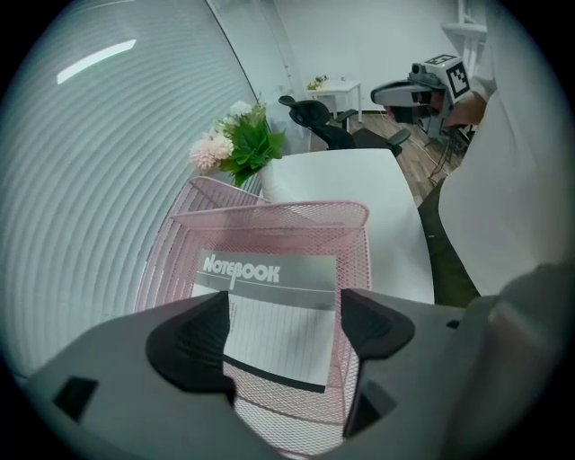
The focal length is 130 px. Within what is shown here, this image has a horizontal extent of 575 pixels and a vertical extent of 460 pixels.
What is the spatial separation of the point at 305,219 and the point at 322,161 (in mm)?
535

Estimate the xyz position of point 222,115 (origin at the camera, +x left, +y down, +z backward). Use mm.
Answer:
(213, -369, -341)

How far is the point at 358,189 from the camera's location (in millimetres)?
445

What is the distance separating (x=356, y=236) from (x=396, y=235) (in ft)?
0.98

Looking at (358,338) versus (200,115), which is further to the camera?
(200,115)

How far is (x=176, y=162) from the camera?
237 mm

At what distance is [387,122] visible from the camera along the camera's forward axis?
2203mm

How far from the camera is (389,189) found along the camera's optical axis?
16.12 inches

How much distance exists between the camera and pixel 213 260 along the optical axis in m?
0.18

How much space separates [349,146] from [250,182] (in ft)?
2.01

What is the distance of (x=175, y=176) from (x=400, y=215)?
62.0 cm

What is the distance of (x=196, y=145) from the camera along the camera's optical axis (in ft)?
0.68

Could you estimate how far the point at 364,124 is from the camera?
90.50 inches

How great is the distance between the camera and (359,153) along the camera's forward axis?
0.54 m

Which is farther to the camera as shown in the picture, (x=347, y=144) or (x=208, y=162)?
(x=347, y=144)

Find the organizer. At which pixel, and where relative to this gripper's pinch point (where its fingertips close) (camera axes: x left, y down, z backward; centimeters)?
(296, 213), offset (-0.1, -6.9, -3.0)

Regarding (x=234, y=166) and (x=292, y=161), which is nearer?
(x=234, y=166)

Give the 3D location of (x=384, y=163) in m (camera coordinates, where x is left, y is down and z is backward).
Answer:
(-0.412, -0.278, -0.471)

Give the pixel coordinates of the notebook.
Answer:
[275,314]
